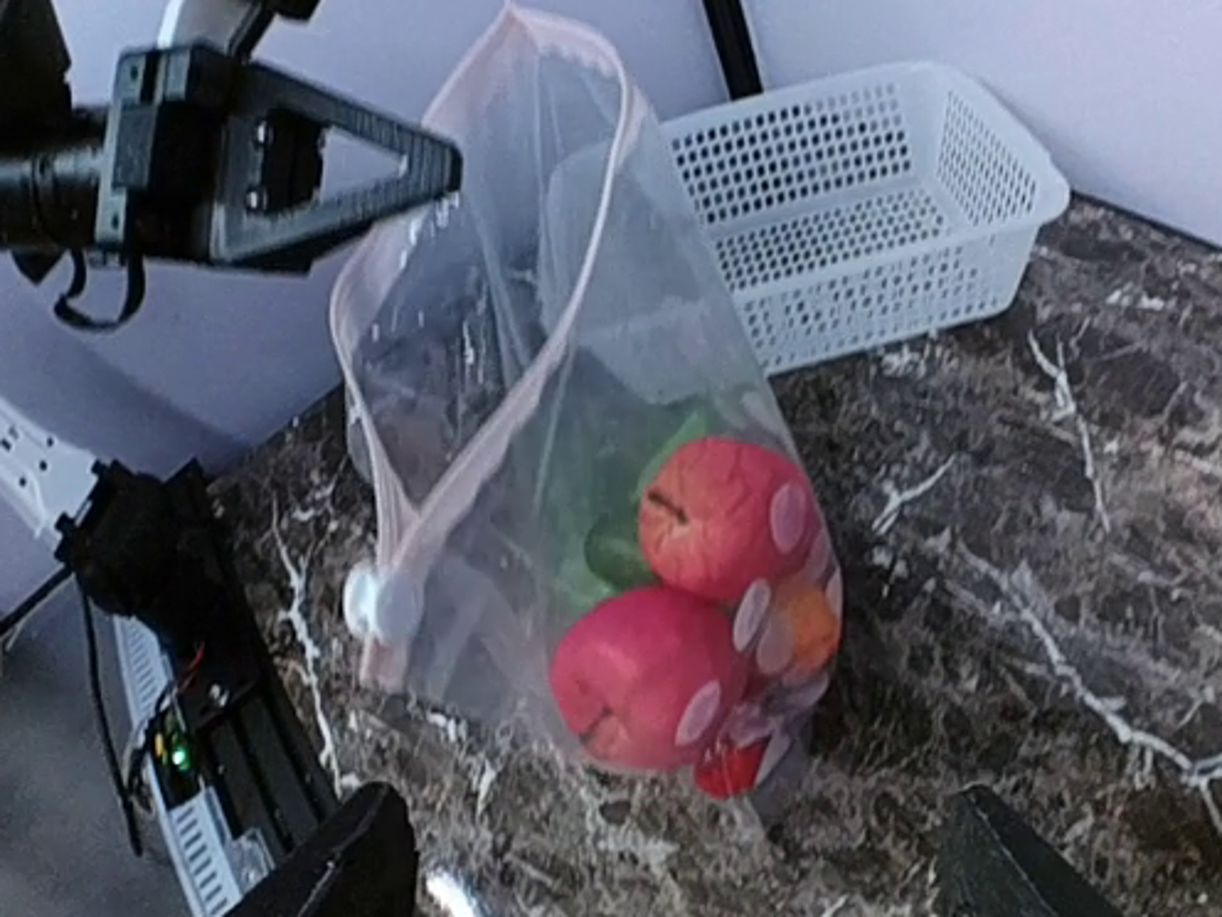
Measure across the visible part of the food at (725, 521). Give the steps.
Physical span: about 5.7 cm
Opposite edges: (697, 592), (757, 446)
Apparent span = sqrt((757 - 697)^2 + (592 - 446)^2) = 158 px
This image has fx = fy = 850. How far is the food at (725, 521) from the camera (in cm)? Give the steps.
Distance = focal length * physical span / apparent span = 850 * 5.7 / 158 = 30.7 cm
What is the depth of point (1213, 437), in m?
0.444
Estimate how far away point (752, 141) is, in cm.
68.5
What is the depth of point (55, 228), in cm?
24.1
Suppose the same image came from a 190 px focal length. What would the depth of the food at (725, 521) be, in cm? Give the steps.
Distance = focal length * physical span / apparent span = 190 * 5.7 / 158 = 6.9 cm
